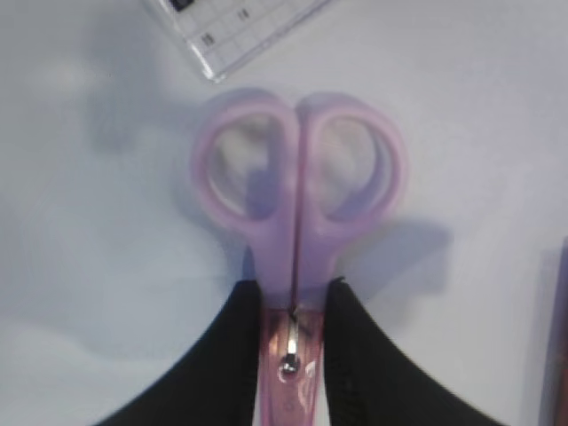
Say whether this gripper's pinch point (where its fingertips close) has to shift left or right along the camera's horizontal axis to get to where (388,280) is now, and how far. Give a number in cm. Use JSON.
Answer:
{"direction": "right", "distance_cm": 2.6}

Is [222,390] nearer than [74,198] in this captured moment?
Yes

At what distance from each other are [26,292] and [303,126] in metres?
0.085

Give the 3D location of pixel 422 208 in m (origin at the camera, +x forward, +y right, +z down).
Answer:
(0.113, 0.036, 0.002)

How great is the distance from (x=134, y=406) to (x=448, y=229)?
8.5cm

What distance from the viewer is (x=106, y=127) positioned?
0.104 meters

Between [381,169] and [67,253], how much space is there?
0.083 meters

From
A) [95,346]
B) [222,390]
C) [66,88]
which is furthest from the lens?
[95,346]

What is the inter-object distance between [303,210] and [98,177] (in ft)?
0.167

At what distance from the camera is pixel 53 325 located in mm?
120

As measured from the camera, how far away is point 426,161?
0.358 feet

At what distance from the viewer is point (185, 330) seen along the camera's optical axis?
0.122m

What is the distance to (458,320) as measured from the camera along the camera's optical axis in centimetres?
12.3

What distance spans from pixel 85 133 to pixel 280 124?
0.047 metres

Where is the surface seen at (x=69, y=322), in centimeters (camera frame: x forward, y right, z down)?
(12.0, -5.8, 3.4)

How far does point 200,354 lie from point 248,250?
34 millimetres

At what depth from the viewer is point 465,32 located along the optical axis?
10.0cm

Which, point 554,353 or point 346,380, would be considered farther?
point 554,353

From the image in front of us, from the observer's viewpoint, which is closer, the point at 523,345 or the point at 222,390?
the point at 222,390

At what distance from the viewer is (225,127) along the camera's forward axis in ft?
0.335

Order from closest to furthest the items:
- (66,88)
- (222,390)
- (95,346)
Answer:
(222,390) → (66,88) → (95,346)

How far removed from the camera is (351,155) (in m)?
0.106

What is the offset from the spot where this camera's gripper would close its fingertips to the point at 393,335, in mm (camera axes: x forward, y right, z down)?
(4, 29, 7)

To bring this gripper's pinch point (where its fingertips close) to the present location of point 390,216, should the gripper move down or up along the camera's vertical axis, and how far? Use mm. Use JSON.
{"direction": "up", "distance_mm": 27}

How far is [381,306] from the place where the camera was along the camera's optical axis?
12.1cm

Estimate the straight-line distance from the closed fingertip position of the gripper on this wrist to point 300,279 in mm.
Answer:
14

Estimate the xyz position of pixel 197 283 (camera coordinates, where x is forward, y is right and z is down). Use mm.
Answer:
(117, -23, 23)
